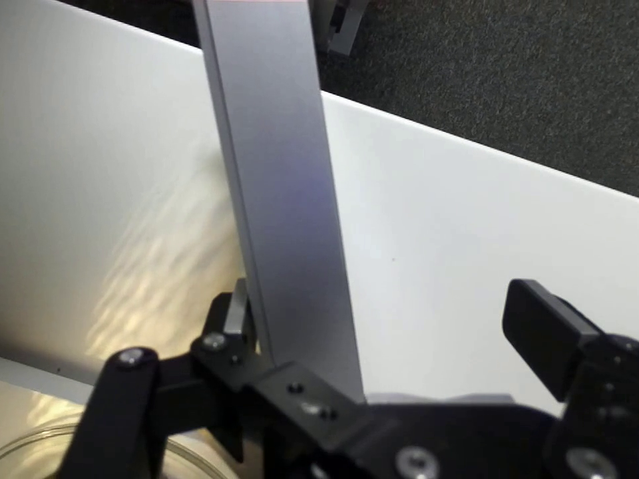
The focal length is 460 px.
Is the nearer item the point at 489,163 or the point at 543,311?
the point at 543,311

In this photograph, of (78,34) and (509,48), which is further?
(509,48)

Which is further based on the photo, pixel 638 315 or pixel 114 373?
pixel 638 315

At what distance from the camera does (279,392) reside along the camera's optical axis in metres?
0.09

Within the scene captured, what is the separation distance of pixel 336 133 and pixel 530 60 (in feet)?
3.68

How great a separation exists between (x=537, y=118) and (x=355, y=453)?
1411mm

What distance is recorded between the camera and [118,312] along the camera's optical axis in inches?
15.28

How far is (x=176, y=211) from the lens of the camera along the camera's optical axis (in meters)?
0.37

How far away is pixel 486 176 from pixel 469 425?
0.33m

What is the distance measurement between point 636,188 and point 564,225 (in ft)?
3.96

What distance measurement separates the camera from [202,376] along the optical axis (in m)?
0.11

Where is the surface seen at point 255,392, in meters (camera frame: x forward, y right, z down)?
(0.091, -0.013, 0.031)

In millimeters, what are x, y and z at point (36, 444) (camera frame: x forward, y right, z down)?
(364, -234, 170)

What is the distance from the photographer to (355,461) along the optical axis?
72 mm

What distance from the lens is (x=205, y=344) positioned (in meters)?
0.11

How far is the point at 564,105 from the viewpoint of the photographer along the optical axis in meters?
1.30

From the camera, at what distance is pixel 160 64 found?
34.6cm
